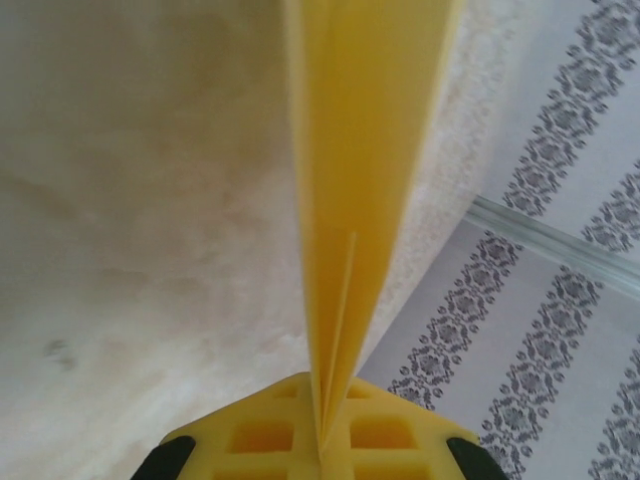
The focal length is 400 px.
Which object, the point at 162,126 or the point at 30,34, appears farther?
the point at 162,126

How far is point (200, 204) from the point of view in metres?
0.128

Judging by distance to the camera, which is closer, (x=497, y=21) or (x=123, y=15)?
(x=123, y=15)

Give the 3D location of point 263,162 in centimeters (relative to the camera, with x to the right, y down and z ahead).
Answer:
(-2.1, -2.8, 14.5)

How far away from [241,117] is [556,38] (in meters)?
0.492

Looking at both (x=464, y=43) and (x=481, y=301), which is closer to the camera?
(x=464, y=43)

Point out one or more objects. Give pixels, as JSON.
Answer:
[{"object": "yellow paper", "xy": [370, 150]}]

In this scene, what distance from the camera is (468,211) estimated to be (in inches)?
28.82

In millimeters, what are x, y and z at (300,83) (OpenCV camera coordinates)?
(-6, -52, 132)

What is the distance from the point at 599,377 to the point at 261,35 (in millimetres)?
671

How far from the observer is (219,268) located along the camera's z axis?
0.502ft

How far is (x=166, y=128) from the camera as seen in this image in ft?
0.341

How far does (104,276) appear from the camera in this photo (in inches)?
4.32

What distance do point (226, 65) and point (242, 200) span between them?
1.92 inches

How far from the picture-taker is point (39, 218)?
0.287 ft

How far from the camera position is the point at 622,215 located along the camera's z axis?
1.896ft

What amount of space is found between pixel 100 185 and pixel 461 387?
59.7 cm

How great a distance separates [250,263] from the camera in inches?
6.70
